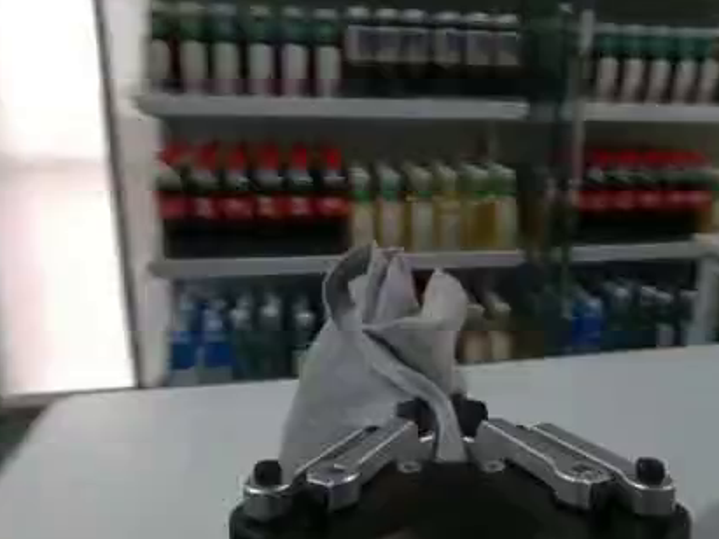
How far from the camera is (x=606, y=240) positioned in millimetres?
1464

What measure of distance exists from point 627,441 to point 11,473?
1.713 feet

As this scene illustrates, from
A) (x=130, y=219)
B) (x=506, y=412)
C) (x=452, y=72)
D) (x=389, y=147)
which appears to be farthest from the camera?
(x=389, y=147)

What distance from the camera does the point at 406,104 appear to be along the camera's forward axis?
1.344 metres

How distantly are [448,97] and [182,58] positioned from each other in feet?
2.013

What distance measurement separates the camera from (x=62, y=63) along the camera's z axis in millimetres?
1770

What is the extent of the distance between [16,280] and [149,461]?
1693mm

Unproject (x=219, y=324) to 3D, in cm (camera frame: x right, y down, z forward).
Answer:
(-33.0, 13.1, 140.8)

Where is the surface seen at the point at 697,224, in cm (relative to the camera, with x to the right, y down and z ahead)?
(93.3, -12.3, 151.9)

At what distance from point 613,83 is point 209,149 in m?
1.027

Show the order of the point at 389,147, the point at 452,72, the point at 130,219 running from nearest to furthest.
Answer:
1. the point at 130,219
2. the point at 452,72
3. the point at 389,147

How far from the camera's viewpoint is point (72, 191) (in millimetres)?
1863

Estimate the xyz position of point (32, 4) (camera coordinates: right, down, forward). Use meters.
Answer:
(-0.934, -0.761, 1.724)

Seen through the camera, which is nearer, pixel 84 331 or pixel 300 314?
pixel 300 314

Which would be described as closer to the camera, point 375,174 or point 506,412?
point 506,412

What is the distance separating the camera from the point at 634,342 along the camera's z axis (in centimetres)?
154.9

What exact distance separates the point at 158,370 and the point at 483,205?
0.886 meters

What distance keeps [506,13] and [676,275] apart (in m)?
0.906

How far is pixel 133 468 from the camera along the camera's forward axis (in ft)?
1.604

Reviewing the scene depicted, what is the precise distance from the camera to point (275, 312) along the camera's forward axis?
1.414m

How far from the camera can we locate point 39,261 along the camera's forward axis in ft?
6.262

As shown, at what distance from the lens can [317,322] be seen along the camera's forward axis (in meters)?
1.442

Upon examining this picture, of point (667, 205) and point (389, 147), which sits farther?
point (389, 147)
